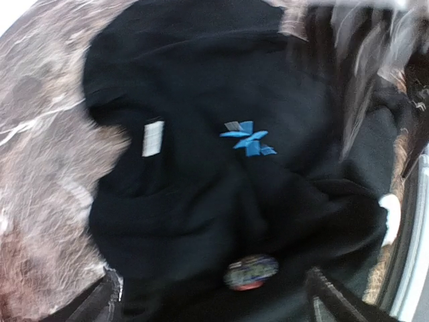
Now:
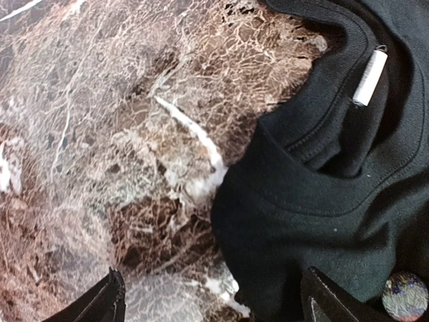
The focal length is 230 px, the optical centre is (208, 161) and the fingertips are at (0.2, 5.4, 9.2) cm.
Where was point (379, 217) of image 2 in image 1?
[192, 215]
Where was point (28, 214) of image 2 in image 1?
[15, 242]
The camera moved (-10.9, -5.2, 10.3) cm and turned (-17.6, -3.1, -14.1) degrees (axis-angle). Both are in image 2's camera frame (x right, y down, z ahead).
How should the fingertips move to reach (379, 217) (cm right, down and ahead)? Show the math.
Same point in image 1: (192, 215)
Lens distortion: too large to triangulate
Depth by eye ≈ 10.2 cm
Right of the camera ≈ 9.6 cm
Down from the camera ≈ 3.1 cm
From the fingertips = (right, down, depth) − fingertips = (9.6, 3.1, 10.2) − (0.2, 5.4, 9.2) = (9.4, -2.3, 1.0) cm
Is that point where the fingertips would close? no
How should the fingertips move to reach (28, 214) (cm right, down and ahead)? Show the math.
Same point in image 1: (15, 242)
Lens distortion: large, but it mostly cancels out here
Corrected for the turn = (15, 242) rotated by (17.6, 3.1, 14.1) degrees = (36, 123)
Parallax in y = 123 − 214 = -91 px
Pixels from centre = 123 − 161 = -38 px
Depth = (focal length × move down − pixels from centre × move ahead) ÷ parallax = (230 × (-5.2) − (-38) × 10.3) ÷ (-91) = (-1196 − (-391.4)) ÷ (-91) = -804.6 ÷ (-91) = 8.8 cm
Right of the camera ≈ -9.0 cm
Down from the camera ≈ 2.6 cm
From the fingertips = (right, down, depth) − fingertips = (-9.0, 2.6, 8.8) − (0.2, 5.4, 9.2) = (-9.2, -2.8, -0.4) cm
Is that point where the fingertips would close? no
